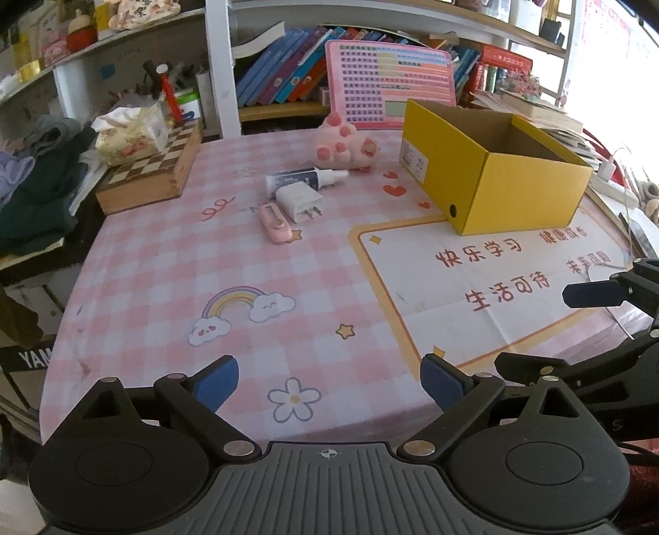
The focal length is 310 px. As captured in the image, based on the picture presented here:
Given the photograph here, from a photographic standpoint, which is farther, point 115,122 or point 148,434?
point 115,122

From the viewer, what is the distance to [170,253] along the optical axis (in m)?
0.334

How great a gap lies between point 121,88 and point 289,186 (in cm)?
72.8

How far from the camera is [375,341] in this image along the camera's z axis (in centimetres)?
26.2

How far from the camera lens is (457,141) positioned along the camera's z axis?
323 mm

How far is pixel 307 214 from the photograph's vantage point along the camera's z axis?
367 millimetres

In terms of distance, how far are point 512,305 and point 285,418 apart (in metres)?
0.253

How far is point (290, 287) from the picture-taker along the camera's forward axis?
301 millimetres

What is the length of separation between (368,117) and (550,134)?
1.515ft

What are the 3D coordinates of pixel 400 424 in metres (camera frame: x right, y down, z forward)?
(0.056, 0.112, 0.226)

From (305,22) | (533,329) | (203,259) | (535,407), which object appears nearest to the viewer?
(535,407)

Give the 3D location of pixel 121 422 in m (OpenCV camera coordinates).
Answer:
(-0.054, 0.036, 0.060)

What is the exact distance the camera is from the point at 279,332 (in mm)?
266

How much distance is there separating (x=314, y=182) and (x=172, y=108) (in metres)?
0.404

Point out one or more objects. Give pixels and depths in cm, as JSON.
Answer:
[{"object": "white plug charger", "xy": [296, 201], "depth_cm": 36.1}, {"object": "pink plush paw", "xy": [343, 147], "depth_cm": 42.1}, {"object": "wooden chess box", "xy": [152, 172], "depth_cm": 38.6}, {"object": "pink checked tablecloth", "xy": [230, 264], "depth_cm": 32.2}, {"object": "white spray bottle", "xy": [304, 177], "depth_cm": 39.5}, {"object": "yellow cardboard box", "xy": [494, 168], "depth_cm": 29.0}]

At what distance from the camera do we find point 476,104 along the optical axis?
659mm

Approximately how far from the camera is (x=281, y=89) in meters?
0.599

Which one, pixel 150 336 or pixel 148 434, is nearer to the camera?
pixel 148 434
